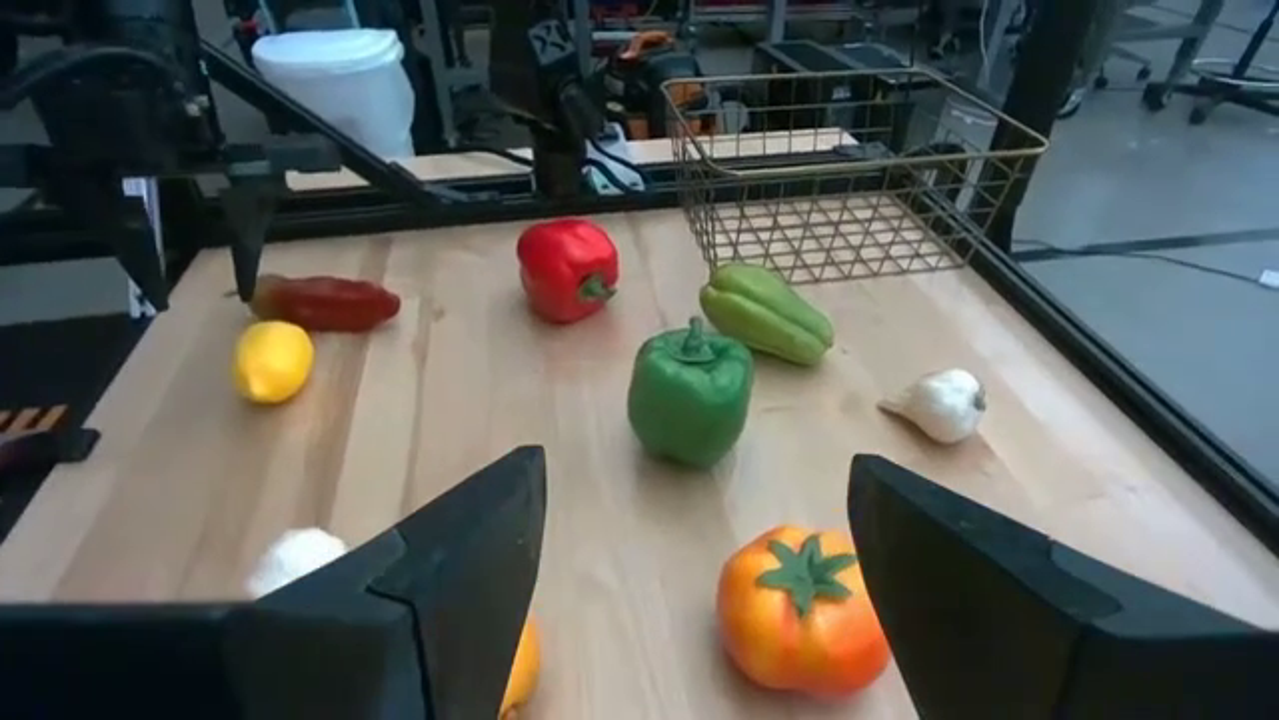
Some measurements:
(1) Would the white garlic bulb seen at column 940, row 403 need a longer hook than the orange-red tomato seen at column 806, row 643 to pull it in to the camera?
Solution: Yes.
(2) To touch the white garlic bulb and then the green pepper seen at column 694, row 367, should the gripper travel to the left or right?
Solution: Left.
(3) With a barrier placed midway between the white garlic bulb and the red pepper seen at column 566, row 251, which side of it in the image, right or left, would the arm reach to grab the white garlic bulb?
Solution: Right.
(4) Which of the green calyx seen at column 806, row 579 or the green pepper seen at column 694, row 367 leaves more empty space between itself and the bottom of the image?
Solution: The green pepper.
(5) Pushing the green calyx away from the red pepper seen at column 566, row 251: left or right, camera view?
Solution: Right.
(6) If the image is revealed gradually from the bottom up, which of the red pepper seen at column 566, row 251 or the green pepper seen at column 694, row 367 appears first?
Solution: The green pepper.
